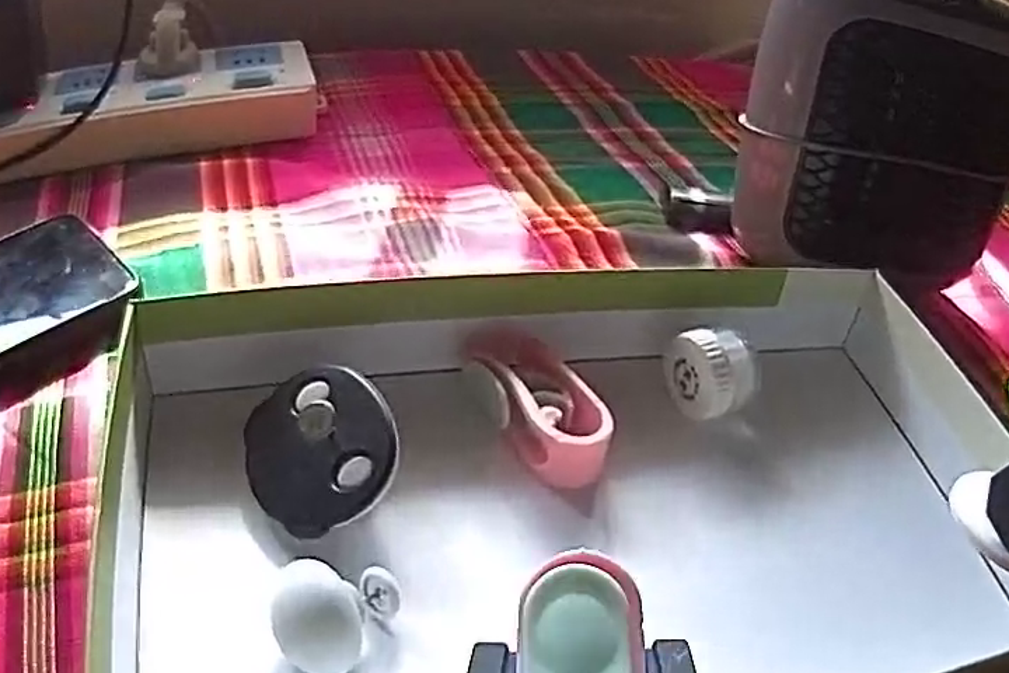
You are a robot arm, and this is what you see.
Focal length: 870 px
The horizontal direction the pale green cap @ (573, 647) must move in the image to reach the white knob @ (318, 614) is left.
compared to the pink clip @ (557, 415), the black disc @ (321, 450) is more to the left in this shot.
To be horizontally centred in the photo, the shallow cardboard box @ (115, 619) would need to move right.
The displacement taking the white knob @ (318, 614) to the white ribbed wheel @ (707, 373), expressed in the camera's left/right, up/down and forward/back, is 9.1 cm right, 5.6 cm up and 7.6 cm forward.
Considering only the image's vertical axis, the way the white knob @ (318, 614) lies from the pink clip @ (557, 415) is down.
